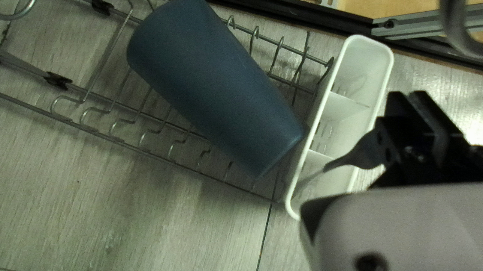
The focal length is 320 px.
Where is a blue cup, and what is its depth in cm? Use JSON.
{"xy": [188, 57], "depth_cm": 24.6}
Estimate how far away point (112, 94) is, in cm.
33.6
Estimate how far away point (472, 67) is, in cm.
39.2
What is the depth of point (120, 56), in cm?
34.5
